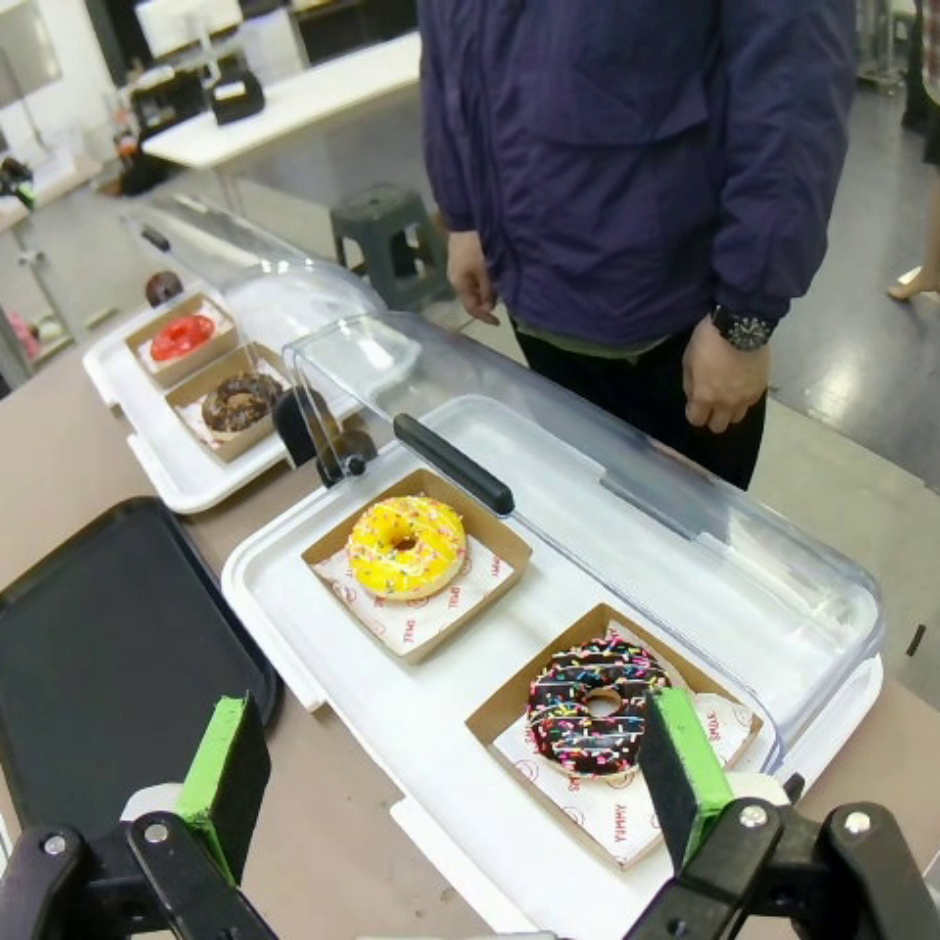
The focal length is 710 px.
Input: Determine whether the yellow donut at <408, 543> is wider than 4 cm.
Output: Yes
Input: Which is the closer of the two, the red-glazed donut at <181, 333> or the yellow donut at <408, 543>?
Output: The yellow donut
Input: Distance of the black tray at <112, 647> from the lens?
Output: 56.1 cm
